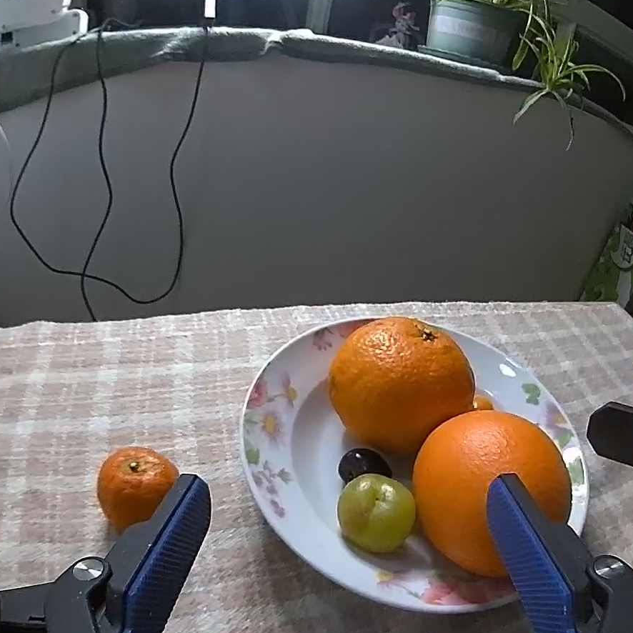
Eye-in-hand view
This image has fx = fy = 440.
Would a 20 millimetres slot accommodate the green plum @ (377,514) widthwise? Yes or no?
No
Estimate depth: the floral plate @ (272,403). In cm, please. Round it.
I'd estimate 21 centimetres.
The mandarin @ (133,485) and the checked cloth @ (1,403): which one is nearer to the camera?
It's the mandarin.
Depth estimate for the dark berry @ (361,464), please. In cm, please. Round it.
It's roughly 20 centimetres from the lens.
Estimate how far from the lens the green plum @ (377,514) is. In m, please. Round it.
0.17 metres.
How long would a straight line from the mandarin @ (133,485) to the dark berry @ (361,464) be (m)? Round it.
The distance is about 0.10 metres.
